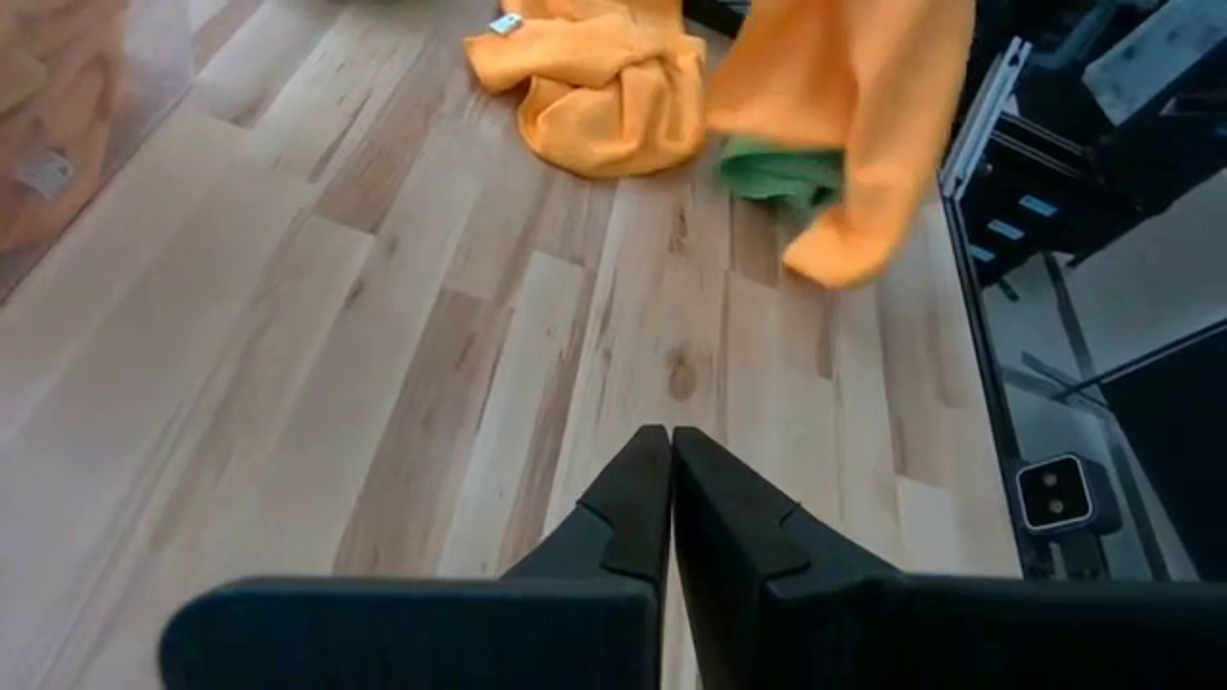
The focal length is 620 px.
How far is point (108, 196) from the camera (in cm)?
31.3
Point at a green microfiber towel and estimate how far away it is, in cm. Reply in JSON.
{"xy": [769, 171], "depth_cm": 46.6}
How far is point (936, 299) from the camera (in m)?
0.515
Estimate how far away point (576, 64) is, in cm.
43.6
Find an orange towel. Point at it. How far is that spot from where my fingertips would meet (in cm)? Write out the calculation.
Where the fingertips would meet: pixel (675, 459), depth: about 11.0 cm
Orange towel: pixel (836, 77), depth: about 39.2 cm
Ahead = object depth - fingertip depth = 39.2 - 11.0 = 28.2 cm
Right of the fingertips: about 12.9 cm
Down from the fingertips: about -19.2 cm
Straight-line distance = sqrt(ahead^2 + right^2 + down^2) = sqrt(28.2^2 + 12.9^2 + (-19.2)^2) = 36.5 cm
